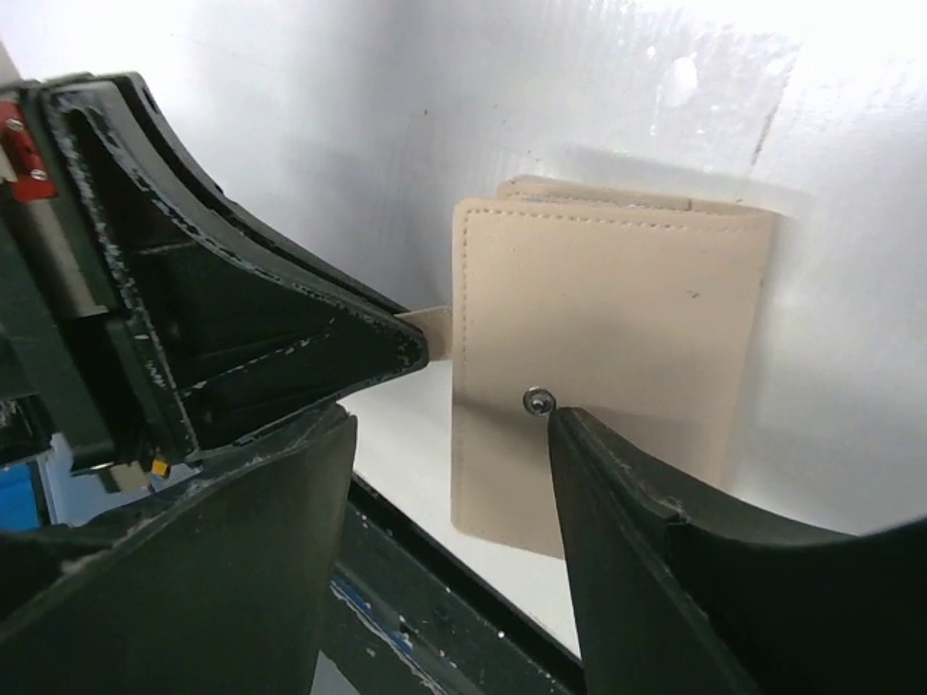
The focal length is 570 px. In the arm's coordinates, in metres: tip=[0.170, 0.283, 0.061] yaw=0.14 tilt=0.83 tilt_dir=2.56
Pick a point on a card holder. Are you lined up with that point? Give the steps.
Card holder: pixel (610, 300)
Spot straight below the gripper: (488, 393)
Offset right in the picture ≈ 0.027 m
Offset up in the picture ≈ 0.029 m
Picture right, in the arm's axes = (cos(yaw), sin(yaw)) = (cos(0.14), sin(0.14)) = (0.990, 0.140)
Picture up, in the arm's axes = (-sin(yaw), cos(yaw)) = (-0.140, 0.990)
Move = offset right × picture right + offset up × picture up = 0.027 × (0.990, 0.140) + 0.029 × (-0.140, 0.990) = (0.023, 0.032) m
Goal = tip + move = (0.170, 0.283) + (0.023, 0.032) = (0.193, 0.315) m
Length of the move = √(0.023² + 0.032²) = 0.039 m
Lined up (within 0.02 m)? 0.039 ≥ 0.02, so no
